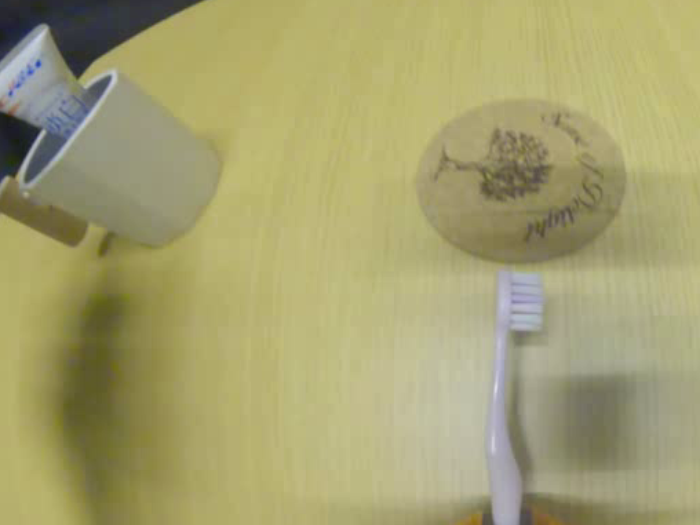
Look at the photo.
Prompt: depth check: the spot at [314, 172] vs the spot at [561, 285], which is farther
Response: the spot at [314, 172]

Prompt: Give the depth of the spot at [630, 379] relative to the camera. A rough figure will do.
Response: around 5 inches

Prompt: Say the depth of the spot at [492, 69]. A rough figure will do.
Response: around 9 inches

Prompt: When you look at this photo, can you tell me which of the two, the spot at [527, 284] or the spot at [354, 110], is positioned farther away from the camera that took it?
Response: the spot at [354, 110]

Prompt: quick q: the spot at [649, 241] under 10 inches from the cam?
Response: yes

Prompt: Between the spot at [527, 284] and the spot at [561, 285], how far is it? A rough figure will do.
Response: around 1 inch

